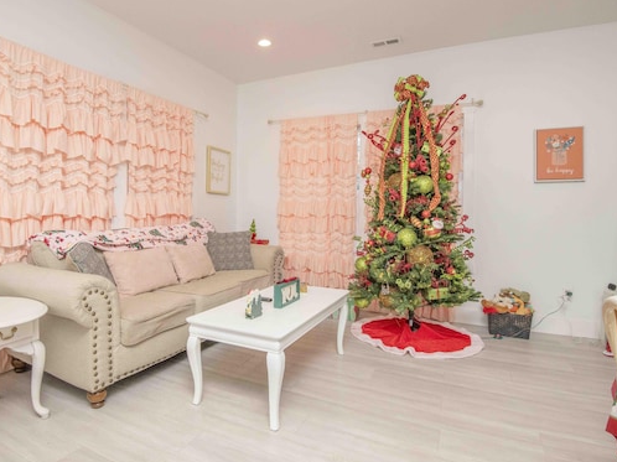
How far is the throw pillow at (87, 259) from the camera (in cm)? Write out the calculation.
Opposite edges: (71, 247), (113, 280)
Actual span ≈ 36.4 cm
Span in the image = sqrt((113 - 71)^2 + (280 - 247)^2) = 53 px
Focal length ≈ 360 px
Depth = focal length * actual span / span in the image = 360 * 36.4 / 53 = 247.2 cm
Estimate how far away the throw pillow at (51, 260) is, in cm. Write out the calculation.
Opposite edges: (26, 258), (75, 268)
Actual span ≈ 33.3 cm
Span in the image = sqrt((75 - 26)^2 + (268 - 258)^2) = 50 px
Depth = focal length * actual span / span in the image = 360 * 33.3 / 50 = 239.8 cm
